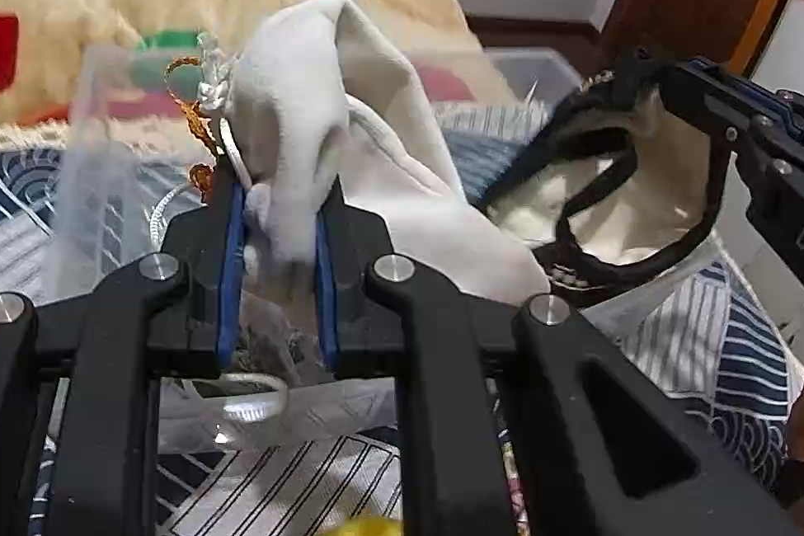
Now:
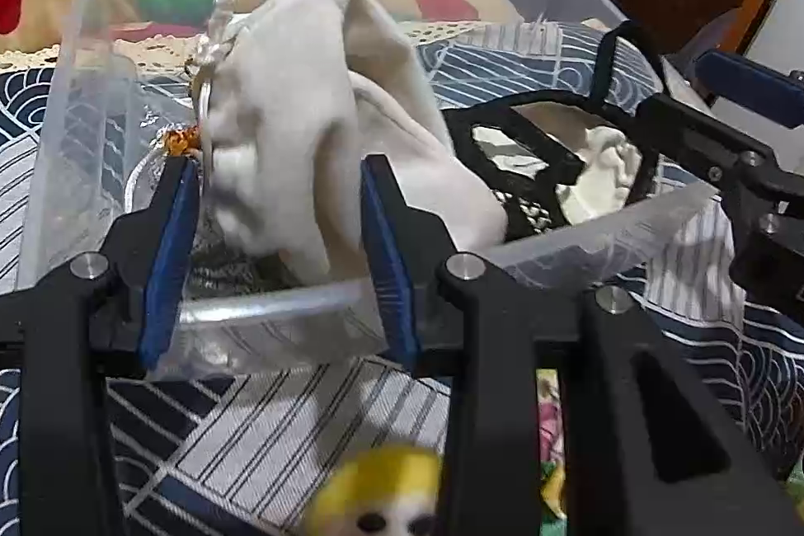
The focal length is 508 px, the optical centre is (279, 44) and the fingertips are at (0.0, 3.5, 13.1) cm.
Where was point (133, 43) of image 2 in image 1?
[128, 123]
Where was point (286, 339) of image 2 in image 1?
[274, 423]
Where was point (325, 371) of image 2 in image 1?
[309, 447]
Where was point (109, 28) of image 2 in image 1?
[105, 99]
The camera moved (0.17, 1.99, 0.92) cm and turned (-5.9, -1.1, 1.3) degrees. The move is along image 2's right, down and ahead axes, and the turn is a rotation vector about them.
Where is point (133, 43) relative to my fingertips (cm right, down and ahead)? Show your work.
Same point in image 1: (128, 123)
Lens distortion: too large to triangulate
Depth ≈ 23.4 cm
Right of the camera ≈ -6.9 cm
Down from the camera ≈ 0.0 cm
Offset = (right, down, depth) − fingertips = (-6.9, 0.0, 23.4) − (0.0, 3.5, 13.1) = (-6.9, -3.5, 10.3) cm
If I closed now, would that point be between the fingertips? no
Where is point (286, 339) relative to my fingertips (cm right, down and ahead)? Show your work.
Same point in image 1: (274, 423)
Lens distortion: too large to triangulate
Depth ≈ 11.3 cm
Right of the camera ≈ 0.2 cm
Down from the camera ≈ 7.5 cm
Offset = (right, down, depth) − fingertips = (0.2, 7.5, 11.3) − (0.0, 3.5, 13.1) = (0.2, 4.0, -1.8) cm
If I closed now, would that point be between the fingertips? no
